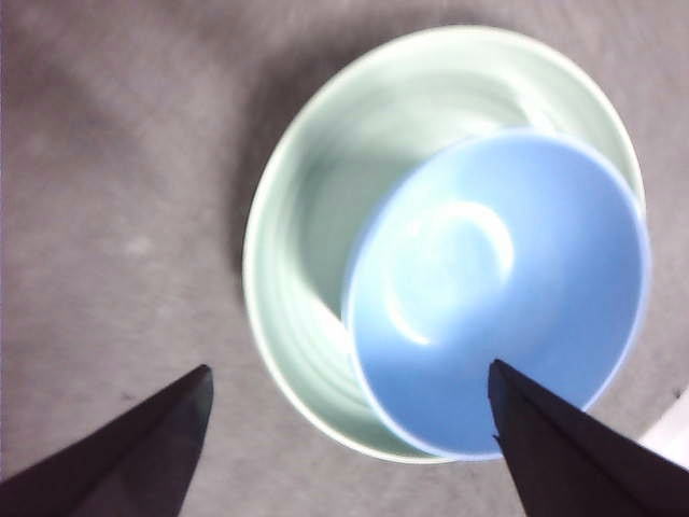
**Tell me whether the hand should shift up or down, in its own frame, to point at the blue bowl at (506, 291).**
down

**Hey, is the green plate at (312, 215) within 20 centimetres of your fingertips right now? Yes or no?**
yes

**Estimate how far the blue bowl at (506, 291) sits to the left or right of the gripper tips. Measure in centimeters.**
8.0 centimetres right

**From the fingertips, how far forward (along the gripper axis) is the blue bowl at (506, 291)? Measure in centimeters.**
about 13.0 centimetres

